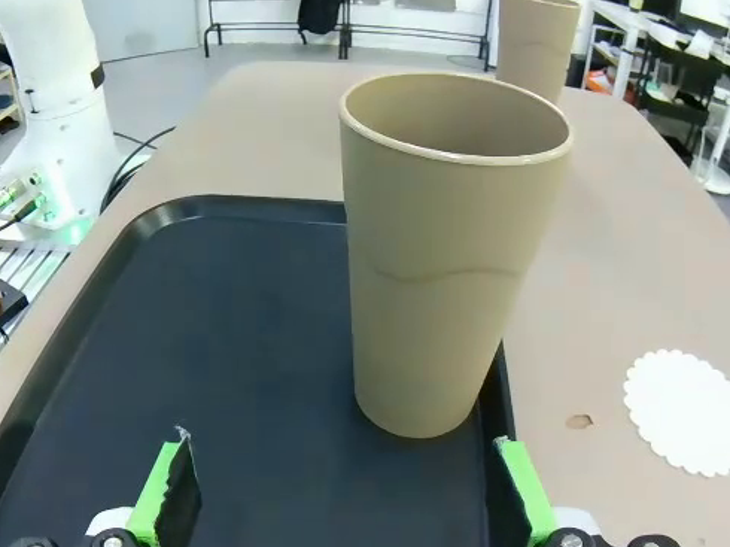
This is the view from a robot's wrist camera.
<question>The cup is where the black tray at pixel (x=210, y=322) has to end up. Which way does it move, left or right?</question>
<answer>right</answer>
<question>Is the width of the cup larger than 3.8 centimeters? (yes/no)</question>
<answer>yes</answer>
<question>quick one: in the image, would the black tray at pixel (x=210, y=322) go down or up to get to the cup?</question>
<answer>up</answer>
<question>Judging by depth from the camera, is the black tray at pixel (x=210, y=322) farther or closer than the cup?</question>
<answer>farther</answer>
